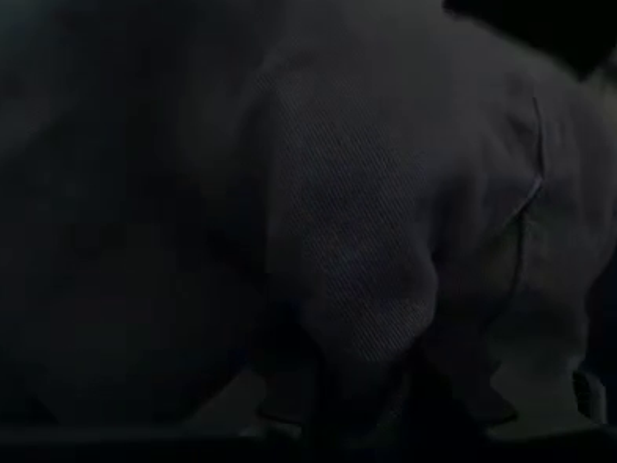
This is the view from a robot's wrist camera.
- the spot at pixel x=418, y=341 observed depth: 8.2 centimeters
- direct distance the spot at pixel x=445, y=195–the spot at pixel x=376, y=72: 2.4 centimeters
- point-to-point distance the spot at pixel x=366, y=36–the spot at pixel x=418, y=341: 5.2 centimeters
- the spot at pixel x=603, y=300 ↔ the spot at pixel x=357, y=289 distance: 20.9 centimeters
